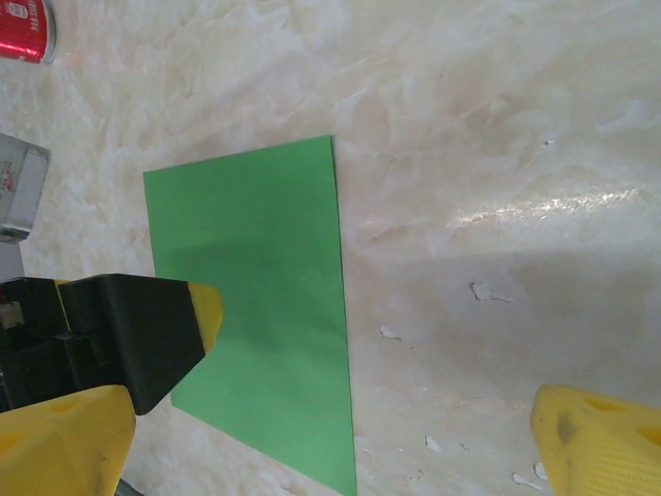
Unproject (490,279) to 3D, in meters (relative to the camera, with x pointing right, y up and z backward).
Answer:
(0.063, -0.011, -0.159)

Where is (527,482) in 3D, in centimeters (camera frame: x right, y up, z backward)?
(7.9, -9.2, -16.1)

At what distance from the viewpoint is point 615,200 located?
13.0 cm

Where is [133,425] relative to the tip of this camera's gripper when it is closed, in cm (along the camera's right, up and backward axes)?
(-4.7, -0.5, -0.1)

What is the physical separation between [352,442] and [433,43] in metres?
0.196

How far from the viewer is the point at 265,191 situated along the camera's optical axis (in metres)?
0.234

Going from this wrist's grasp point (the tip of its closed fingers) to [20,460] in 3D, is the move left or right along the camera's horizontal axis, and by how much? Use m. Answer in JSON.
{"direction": "left", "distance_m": 0.048}

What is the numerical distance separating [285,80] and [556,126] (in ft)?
0.439

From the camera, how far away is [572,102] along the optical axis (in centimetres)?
13.3

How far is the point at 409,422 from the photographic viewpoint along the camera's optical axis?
19.3cm

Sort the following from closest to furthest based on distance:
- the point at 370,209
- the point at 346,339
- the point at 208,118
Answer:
the point at 370,209, the point at 346,339, the point at 208,118

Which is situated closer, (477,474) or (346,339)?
(477,474)

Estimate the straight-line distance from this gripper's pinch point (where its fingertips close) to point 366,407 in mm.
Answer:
125

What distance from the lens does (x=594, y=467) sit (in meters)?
0.074

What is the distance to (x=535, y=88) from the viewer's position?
139mm

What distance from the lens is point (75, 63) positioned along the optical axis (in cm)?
37.4

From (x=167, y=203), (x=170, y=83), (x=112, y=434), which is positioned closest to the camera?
(x=112, y=434)

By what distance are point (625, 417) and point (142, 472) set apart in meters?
0.459

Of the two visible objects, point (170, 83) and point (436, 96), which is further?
point (170, 83)

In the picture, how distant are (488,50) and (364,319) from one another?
0.417ft

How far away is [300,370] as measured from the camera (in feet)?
0.775

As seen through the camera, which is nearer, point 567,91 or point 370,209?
point 567,91

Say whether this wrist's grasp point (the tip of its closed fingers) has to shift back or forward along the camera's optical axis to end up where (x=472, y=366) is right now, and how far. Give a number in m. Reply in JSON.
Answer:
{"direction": "forward", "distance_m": 0.075}

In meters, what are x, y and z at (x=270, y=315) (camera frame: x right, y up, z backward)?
(-0.037, -0.038, -0.247)

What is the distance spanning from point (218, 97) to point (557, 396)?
0.778 ft

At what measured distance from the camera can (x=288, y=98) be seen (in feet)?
0.697

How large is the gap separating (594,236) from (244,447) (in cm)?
25.5
